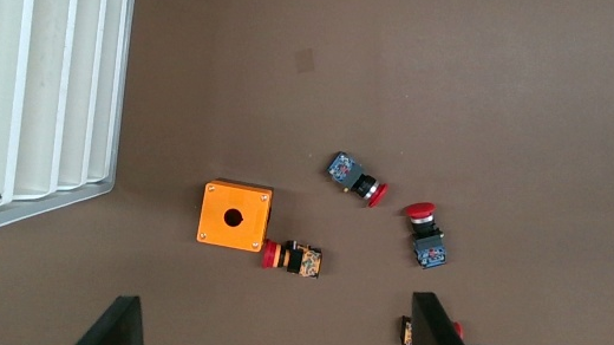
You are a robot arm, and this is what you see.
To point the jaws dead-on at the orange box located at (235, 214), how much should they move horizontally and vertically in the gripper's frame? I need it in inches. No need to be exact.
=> The sideways and vertical offset from the gripper's axis to the orange box located at (235, 214) is 3 in to the left and 3 in down.
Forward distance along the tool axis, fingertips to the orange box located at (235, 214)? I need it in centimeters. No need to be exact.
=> Roughly 38 cm.
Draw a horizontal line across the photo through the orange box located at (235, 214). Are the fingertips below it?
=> Yes.
